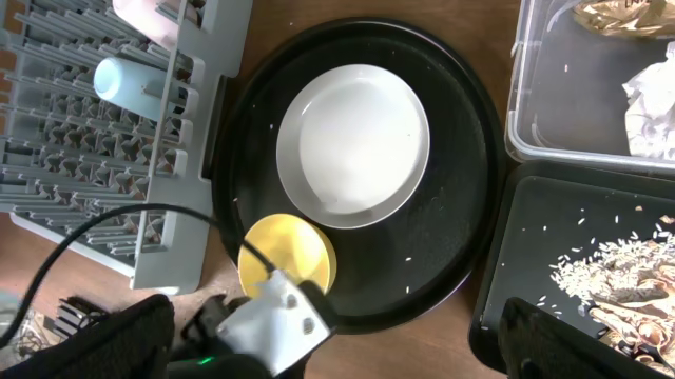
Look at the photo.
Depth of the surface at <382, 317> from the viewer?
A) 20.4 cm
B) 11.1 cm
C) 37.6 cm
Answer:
C) 37.6 cm
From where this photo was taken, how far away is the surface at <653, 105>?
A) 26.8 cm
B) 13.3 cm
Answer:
A) 26.8 cm
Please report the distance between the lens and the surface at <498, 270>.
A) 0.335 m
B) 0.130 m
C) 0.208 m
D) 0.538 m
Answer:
A) 0.335 m
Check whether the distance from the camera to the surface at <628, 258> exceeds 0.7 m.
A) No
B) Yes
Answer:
A) No
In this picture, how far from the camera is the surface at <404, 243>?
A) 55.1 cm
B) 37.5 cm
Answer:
B) 37.5 cm
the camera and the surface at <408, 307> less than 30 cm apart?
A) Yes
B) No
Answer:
B) No
